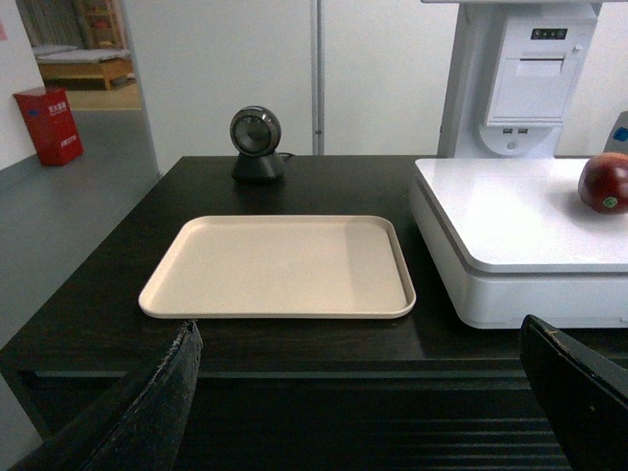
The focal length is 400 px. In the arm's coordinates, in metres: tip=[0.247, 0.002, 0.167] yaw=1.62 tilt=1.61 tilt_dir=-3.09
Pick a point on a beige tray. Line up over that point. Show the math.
Beige tray: pixel (280, 268)
Going straight down, the gripper lands: below the image
Error right in the image: about -0.060 m
Error up in the image: about 0.341 m
Image right, in the arm's axes = (cos(yaw), sin(yaw)) = (cos(1.62), sin(1.62)) = (-0.049, 0.999)
Image up, in the arm's axes = (-sin(yaw), cos(yaw)) = (-0.999, -0.049)
Move = error right * image right + error up * image up = -0.060 * (-0.049, 0.999) + 0.341 * (-0.999, -0.049) = (-0.338, -0.077) m
New position = tip + move = (0.247, 0.002) + (-0.338, -0.077) = (-0.091, -0.075) m
Length of the move = sqrt((-0.338)^2 + (-0.077)^2) = 0.347 m
Lined up already (within 0.02 m)? 0.347 >= 0.02, so no
